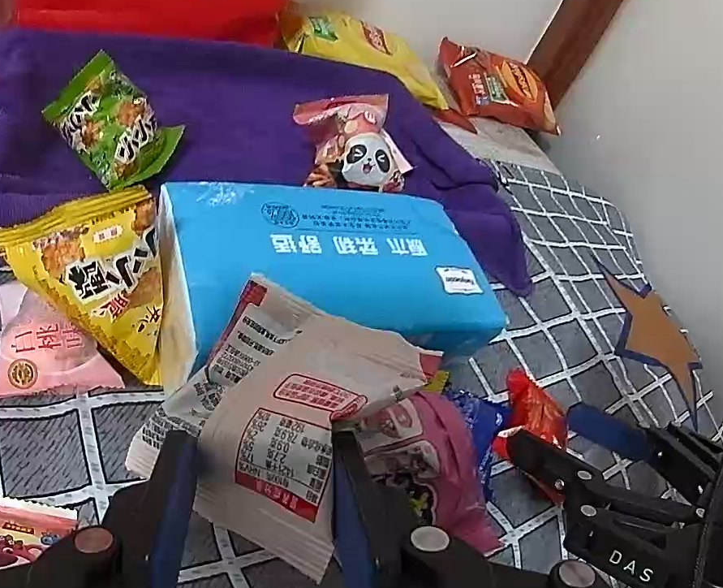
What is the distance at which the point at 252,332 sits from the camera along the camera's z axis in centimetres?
12.4

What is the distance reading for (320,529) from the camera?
103mm

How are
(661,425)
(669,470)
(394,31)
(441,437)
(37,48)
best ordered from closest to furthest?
(441,437) → (669,470) → (37,48) → (661,425) → (394,31)

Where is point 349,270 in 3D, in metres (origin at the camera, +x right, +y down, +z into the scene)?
(-0.005, -0.010, 0.206)

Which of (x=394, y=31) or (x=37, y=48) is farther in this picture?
(x=394, y=31)

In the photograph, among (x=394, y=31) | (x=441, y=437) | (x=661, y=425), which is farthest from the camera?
(x=394, y=31)

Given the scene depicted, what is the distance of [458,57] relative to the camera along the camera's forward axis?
583mm

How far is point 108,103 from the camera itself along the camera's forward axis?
234 millimetres

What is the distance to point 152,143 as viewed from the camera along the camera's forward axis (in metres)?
0.258

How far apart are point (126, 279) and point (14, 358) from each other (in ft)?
0.184

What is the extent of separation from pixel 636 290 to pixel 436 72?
0.376 m

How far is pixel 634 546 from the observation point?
5.83 inches

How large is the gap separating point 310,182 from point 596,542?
250 mm

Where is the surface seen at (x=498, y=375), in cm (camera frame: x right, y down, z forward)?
(8.5, 4.8, 29.5)

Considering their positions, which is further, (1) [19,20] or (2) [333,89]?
(2) [333,89]

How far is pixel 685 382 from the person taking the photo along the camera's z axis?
39.6 centimetres

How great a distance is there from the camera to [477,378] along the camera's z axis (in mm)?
285

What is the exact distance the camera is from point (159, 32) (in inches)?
13.43

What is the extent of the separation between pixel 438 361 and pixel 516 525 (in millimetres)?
138

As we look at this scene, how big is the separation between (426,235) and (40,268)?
0.175 metres

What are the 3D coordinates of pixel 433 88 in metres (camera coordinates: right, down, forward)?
(0.086, -0.220, 0.508)

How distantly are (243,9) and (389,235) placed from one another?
10.44 inches

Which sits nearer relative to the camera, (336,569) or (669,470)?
(336,569)
